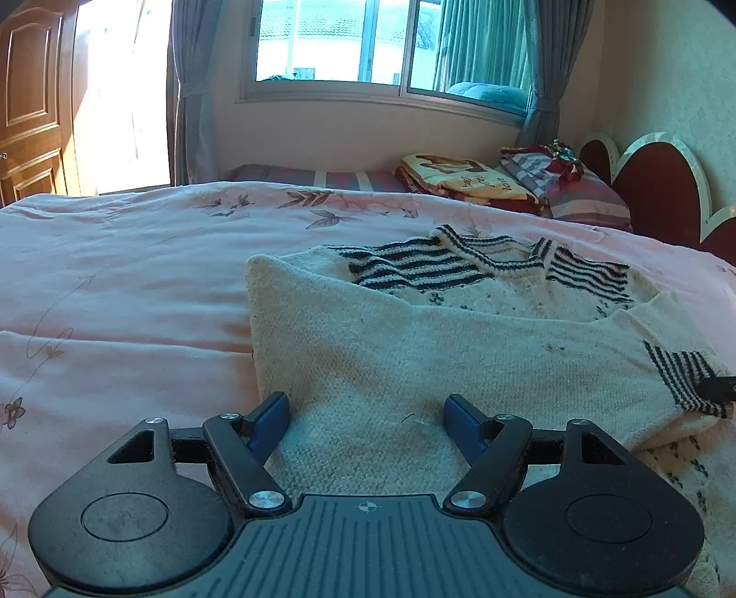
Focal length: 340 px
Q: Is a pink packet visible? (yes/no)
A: no
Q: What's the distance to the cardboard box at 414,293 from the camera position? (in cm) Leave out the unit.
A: cardboard box not visible
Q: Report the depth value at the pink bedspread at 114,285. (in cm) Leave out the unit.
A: 21.8
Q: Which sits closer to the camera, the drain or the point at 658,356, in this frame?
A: drain not visible
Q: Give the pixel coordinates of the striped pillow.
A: 580,188
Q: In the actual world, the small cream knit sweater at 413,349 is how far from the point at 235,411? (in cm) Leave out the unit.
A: 9.5
